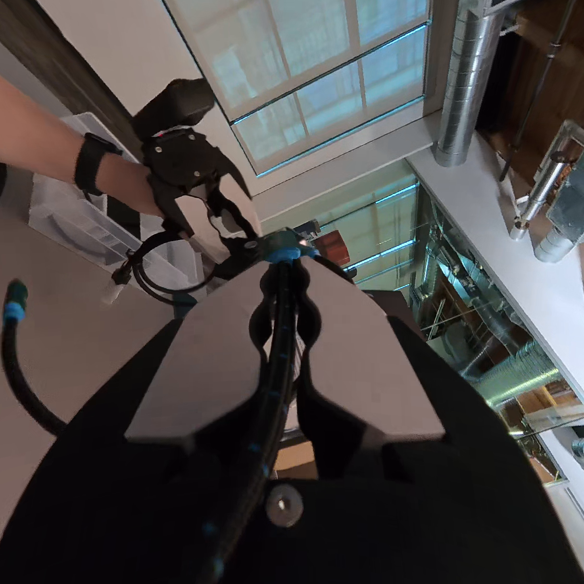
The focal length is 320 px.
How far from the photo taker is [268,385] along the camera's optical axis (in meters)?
0.08

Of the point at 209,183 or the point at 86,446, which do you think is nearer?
the point at 86,446

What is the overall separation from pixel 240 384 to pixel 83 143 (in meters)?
0.40

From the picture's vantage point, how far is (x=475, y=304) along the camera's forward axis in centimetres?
434.5

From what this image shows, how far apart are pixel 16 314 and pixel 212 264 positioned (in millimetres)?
629

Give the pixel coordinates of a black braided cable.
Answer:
(279,367)

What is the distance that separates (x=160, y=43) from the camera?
7.685 feet

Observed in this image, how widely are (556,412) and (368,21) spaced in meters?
3.89

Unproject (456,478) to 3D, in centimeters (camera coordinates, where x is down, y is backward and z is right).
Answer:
(3.3, -5.8, 2.9)

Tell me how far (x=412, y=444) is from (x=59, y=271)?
1.793 ft

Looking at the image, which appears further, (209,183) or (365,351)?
(209,183)

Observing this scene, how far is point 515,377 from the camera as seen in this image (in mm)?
4311

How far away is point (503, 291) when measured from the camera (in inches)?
111.22

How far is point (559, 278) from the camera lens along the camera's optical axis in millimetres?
2661

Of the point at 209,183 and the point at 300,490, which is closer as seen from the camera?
the point at 300,490

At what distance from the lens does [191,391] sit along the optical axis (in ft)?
0.24

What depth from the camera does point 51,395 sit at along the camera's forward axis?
38.5cm

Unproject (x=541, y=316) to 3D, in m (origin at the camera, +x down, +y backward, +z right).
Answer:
(0.190, -2.605, 2.007)
